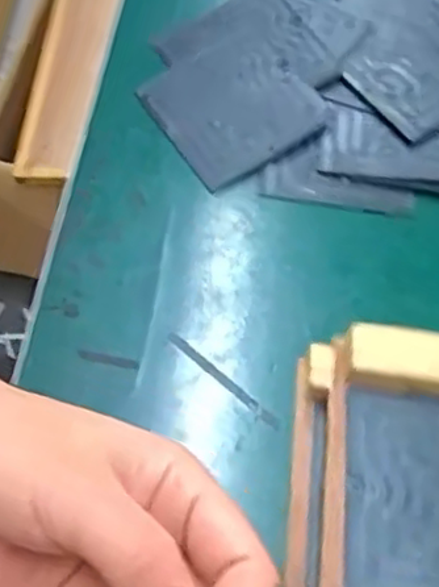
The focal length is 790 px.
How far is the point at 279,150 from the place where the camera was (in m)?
0.417

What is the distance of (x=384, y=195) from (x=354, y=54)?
86 mm

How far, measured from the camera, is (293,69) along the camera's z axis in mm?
433

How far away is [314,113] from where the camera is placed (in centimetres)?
42.4

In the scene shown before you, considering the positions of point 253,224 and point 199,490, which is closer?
point 199,490

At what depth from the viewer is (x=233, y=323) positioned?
38.1 cm

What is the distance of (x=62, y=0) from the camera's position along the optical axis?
1099mm

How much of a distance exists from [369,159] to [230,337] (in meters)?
0.123

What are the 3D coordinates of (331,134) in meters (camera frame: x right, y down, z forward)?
(0.060, -0.085, 0.421)

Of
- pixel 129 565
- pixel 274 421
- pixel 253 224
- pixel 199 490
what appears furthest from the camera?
pixel 253 224

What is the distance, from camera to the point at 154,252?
39.3cm

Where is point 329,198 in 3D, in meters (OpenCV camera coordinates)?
(0.057, -0.050, 0.412)

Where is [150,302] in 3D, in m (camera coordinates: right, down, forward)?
(-0.034, 0.004, 0.382)

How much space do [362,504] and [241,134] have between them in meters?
0.197

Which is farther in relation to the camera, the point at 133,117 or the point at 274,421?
the point at 133,117

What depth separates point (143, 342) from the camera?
0.372 meters

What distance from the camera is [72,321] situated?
1.230 ft

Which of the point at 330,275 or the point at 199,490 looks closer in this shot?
the point at 199,490

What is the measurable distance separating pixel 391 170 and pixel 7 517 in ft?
0.869

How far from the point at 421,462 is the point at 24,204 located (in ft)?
2.523

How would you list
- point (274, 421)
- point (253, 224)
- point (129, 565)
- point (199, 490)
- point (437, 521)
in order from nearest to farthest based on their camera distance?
point (129, 565)
point (199, 490)
point (437, 521)
point (274, 421)
point (253, 224)

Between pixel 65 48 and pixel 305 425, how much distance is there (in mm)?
859

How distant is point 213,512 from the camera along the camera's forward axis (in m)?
0.250
